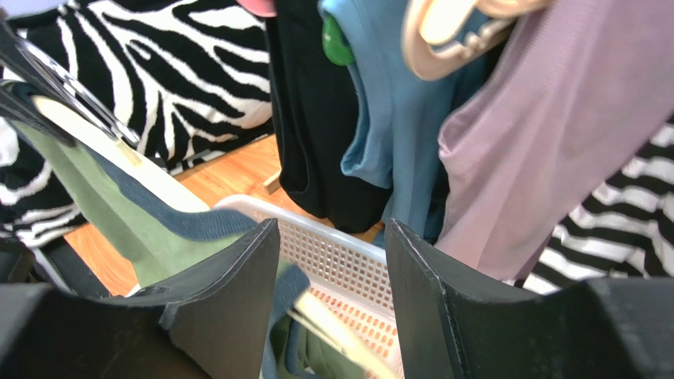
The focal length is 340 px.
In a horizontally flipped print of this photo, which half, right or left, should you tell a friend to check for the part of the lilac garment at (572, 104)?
left
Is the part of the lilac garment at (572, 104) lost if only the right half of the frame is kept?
no
